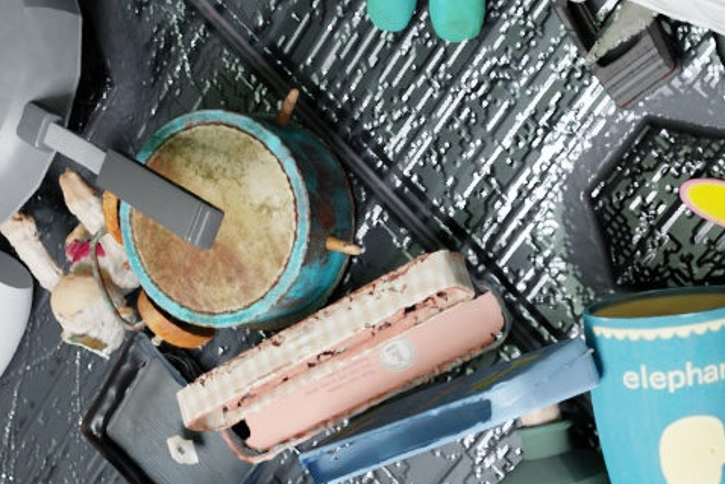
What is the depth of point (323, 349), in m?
0.720
